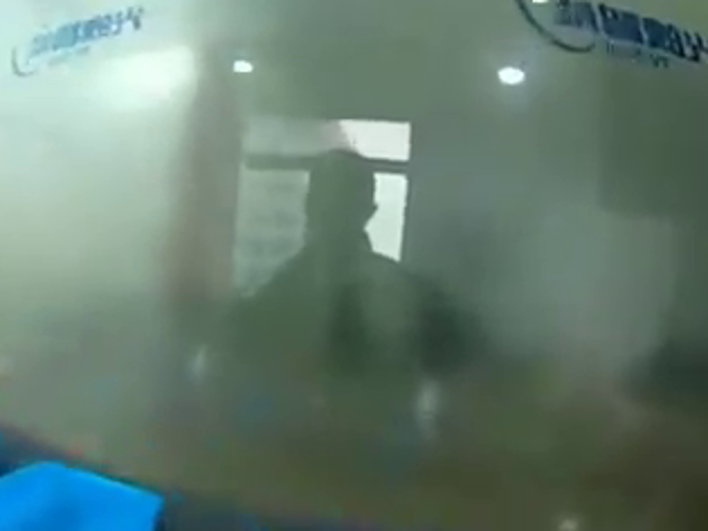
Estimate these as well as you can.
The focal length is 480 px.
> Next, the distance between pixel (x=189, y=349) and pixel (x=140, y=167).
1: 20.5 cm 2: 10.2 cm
1
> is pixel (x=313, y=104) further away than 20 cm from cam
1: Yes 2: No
1
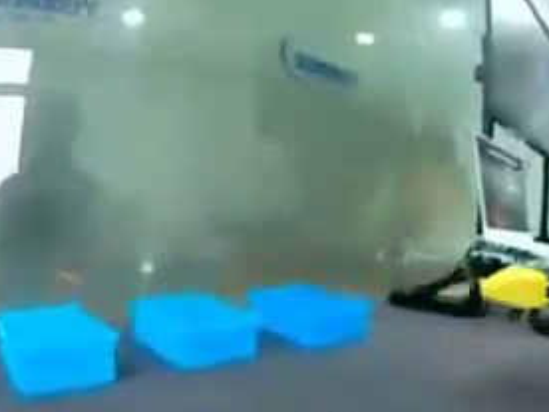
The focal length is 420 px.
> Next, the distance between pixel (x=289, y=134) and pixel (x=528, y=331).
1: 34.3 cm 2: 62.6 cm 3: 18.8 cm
2
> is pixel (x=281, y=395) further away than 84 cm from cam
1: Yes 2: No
2
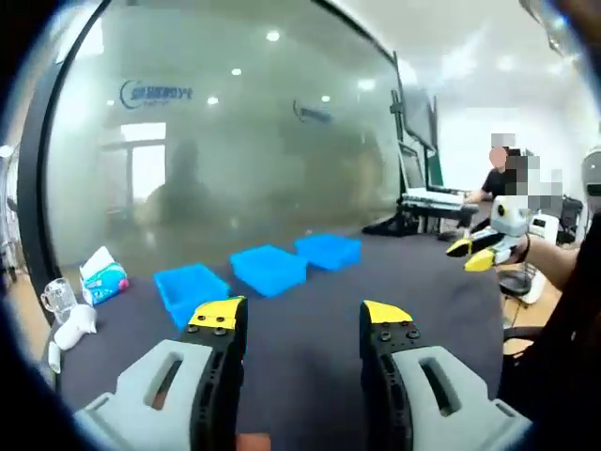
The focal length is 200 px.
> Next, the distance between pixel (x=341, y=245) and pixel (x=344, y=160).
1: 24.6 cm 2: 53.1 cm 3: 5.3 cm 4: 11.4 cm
2
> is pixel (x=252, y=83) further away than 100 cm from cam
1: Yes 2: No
2
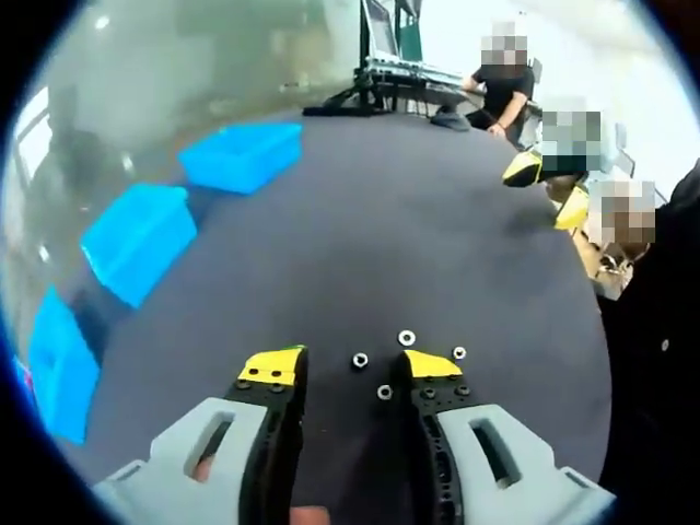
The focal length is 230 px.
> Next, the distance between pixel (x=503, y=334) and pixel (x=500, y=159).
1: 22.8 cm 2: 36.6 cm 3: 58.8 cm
2
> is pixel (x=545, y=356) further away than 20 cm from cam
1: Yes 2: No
2
